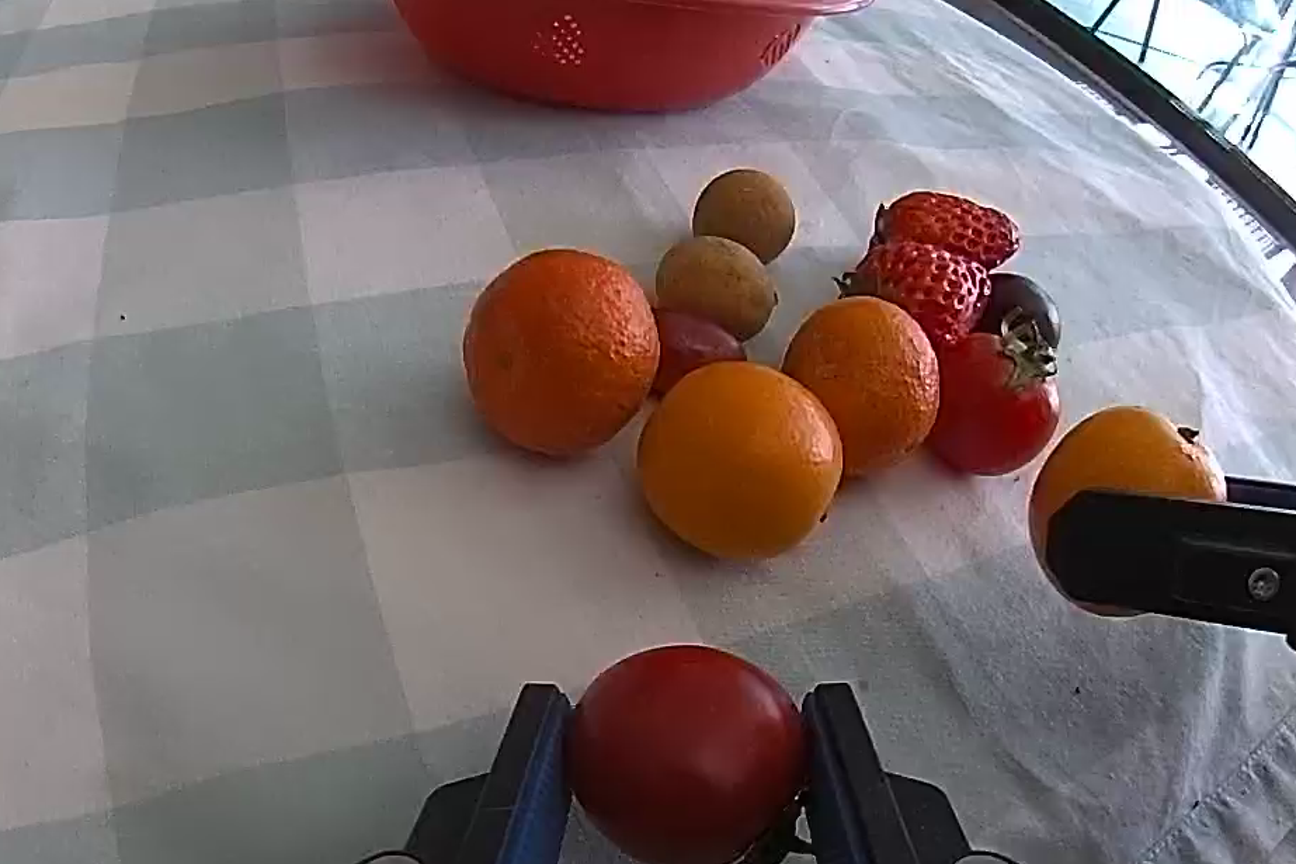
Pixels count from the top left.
**Question:** Sweeping your eyes across this photo in one direction, from which side, left or right, should you start so that the tomato at [683, 735] is seen before the strawberry at [940, 285]? Format: JSON
**Answer:** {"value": "left"}

**Question:** With two side-by-side cameras at this spot, which would have the smaller pixel offset between views: the tomato at [683, 735] or the strawberry at [940, 285]? Format: JSON
**Answer:** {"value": "the strawberry"}

**Question:** Which is safer from a crop that removes the bottom part of the photo, the orange at [737, 457] or the tomato at [683, 735]? Format: JSON
**Answer:** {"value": "the orange"}

**Question:** Compared with the orange at [737, 457], does the strawberry at [940, 285] have more room between it and the photo's top edge? Format: JSON
**Answer:** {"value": "no"}

**Question:** If you packed items into a bag while scanning the picture left to right, would the strawberry at [940, 285] go in after the orange at [737, 457]? Format: JSON
**Answer:** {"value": "yes"}

